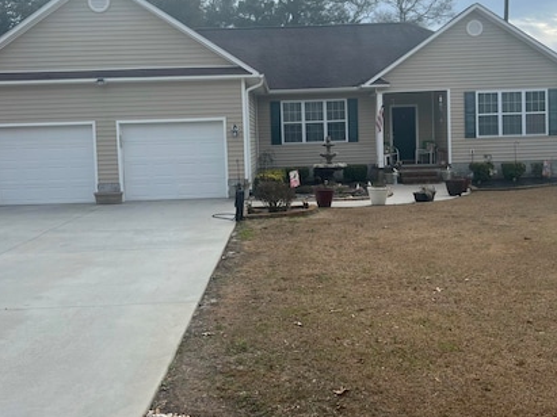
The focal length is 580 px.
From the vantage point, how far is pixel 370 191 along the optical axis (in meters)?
13.3

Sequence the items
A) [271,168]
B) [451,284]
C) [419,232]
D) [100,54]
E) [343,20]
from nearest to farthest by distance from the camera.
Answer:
[451,284], [419,232], [100,54], [271,168], [343,20]

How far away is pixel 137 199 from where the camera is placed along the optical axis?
15.4m

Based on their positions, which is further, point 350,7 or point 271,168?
point 350,7

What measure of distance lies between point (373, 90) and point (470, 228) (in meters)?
9.04

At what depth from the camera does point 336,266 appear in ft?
24.4

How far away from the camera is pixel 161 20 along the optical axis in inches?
587

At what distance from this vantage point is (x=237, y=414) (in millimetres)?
3635

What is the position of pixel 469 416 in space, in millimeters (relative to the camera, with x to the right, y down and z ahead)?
(1126, 1218, 3460)

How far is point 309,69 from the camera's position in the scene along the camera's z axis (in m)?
19.4

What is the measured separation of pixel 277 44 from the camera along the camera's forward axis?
2133 cm

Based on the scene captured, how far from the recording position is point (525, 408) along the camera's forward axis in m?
3.53

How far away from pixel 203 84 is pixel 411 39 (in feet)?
32.3

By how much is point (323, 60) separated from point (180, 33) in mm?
6548

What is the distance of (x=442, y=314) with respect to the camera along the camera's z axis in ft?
17.5

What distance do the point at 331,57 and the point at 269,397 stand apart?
1771 centimetres

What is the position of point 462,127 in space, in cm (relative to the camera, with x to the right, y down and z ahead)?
(567, -248, 1743)

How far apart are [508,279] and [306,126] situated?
13073mm

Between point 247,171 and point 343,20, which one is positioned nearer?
point 247,171

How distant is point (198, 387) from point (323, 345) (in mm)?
1085

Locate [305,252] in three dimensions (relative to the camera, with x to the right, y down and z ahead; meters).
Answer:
(0.39, 0.62, 8.32)

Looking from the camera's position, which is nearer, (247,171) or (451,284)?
(451,284)

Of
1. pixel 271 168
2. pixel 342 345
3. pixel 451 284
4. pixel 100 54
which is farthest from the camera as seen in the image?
pixel 271 168
